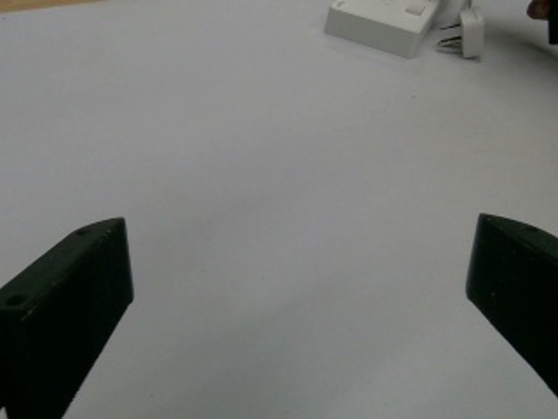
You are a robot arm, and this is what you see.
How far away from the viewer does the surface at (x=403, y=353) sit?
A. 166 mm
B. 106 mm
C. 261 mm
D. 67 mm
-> A. 166 mm
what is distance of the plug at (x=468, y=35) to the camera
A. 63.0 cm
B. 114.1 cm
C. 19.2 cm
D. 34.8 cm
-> D. 34.8 cm
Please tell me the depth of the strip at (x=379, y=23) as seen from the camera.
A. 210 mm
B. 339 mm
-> B. 339 mm
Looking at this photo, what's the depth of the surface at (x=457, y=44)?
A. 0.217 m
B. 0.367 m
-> B. 0.367 m
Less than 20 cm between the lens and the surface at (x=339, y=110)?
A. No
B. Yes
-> A. No
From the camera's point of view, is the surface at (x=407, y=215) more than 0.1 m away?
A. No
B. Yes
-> B. Yes
